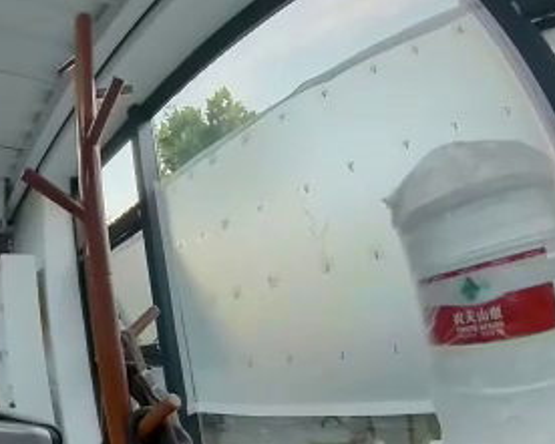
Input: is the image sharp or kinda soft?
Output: Soft, slightly blurry
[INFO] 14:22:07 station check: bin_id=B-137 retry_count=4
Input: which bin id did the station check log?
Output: The station check logged bin id B-137.
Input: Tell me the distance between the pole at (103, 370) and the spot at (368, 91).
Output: 1194 millimetres
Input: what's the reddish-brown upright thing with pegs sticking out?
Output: A coat rack
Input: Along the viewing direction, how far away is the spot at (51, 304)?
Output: 1657 millimetres
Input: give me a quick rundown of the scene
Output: Tilted indoor view facing a dark-framed window, mostly covered by a translucent sheet with small marks on it. A reddish-brown wooden stand with pegs is on the left, and a big plastic-wrapped water bottle with a red label is on the right. A green tree and pale sky show above the sheet.
